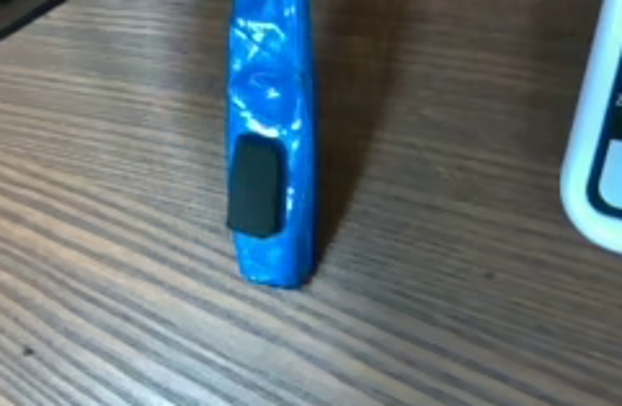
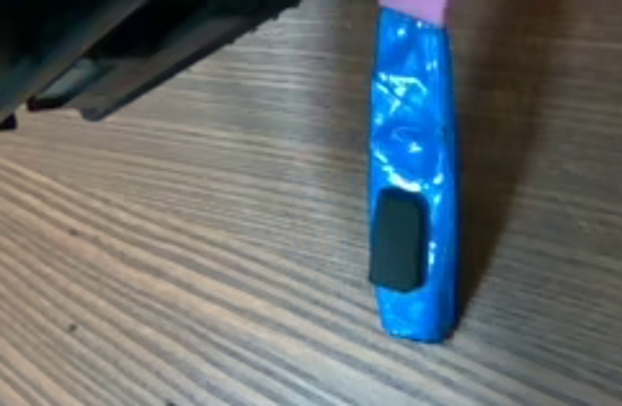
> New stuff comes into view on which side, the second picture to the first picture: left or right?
right
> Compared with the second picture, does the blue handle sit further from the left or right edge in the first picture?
right
